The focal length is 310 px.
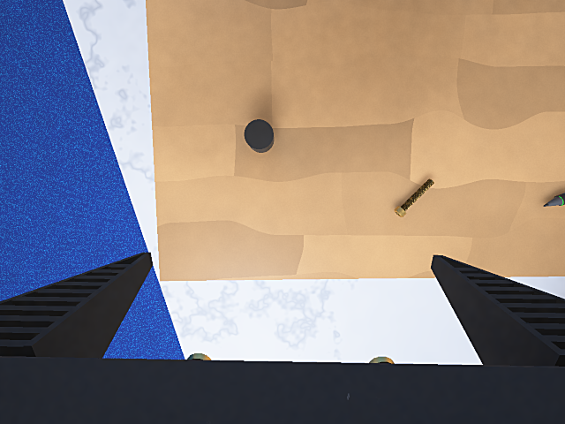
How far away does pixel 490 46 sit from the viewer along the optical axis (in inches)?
8.32

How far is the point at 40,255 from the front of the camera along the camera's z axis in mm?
1042

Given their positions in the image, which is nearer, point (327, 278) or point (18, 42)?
point (327, 278)

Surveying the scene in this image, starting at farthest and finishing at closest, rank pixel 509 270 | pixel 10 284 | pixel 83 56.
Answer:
pixel 10 284, pixel 509 270, pixel 83 56

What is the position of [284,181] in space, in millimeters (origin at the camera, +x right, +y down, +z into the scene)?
(2, -21, 219)

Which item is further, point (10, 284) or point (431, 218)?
point (10, 284)

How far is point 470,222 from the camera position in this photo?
22.4cm

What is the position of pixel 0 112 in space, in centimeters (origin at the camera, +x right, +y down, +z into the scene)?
(-89.9, -31.7, 99.1)

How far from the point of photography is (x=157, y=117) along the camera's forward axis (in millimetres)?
213

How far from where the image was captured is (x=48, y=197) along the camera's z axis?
1.022 m

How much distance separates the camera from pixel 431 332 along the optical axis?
0.765 feet

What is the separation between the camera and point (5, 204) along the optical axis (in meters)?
1.022

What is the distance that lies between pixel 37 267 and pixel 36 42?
72.0 centimetres

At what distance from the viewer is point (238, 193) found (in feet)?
0.720

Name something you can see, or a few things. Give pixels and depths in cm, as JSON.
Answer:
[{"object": "cap", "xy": [259, 135], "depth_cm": 19.0}, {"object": "bolt", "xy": [413, 199], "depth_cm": 21.6}]

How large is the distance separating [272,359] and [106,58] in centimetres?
24.2

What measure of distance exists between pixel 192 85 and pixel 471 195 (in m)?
0.211

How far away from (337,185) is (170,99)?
0.423 ft
